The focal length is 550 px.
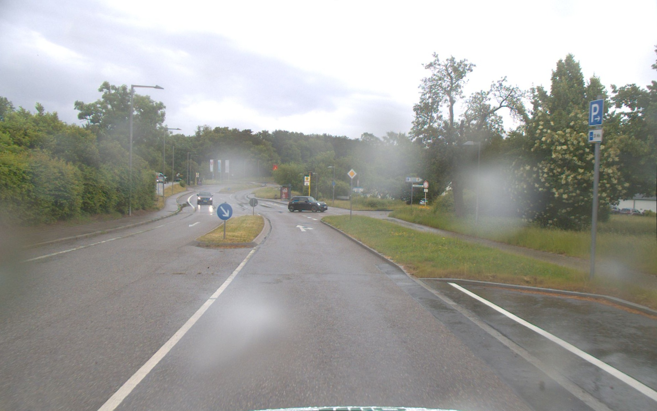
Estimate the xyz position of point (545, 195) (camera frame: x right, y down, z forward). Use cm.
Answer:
(869, -26, 2270)

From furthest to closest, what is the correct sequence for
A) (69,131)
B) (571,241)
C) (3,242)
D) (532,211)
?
(69,131), (532,211), (3,242), (571,241)

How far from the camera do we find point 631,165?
21.5m

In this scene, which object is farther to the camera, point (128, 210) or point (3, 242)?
point (128, 210)

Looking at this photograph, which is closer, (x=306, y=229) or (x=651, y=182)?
(x=651, y=182)

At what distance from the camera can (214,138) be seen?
1956 cm

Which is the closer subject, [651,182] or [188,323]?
[188,323]

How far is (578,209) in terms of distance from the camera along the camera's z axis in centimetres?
2197

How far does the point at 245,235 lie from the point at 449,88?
15880mm

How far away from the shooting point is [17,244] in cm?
1802

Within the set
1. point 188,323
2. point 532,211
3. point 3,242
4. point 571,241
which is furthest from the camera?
point 532,211

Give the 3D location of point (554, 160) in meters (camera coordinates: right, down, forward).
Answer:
(8.71, -1.55, 21.81)

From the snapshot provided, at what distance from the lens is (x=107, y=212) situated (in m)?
32.3

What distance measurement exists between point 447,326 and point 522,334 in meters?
0.93

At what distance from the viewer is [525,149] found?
2287 cm

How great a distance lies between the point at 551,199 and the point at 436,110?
12.7 m

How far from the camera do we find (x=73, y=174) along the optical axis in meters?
25.8

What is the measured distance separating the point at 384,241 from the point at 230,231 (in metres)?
8.41

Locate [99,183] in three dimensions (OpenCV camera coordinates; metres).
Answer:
(-12.48, -0.96, 29.38)

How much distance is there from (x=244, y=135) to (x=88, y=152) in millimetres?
13721

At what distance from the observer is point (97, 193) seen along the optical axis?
29.4 meters

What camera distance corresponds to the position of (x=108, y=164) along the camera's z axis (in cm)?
3439

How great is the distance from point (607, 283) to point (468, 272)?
8.22ft
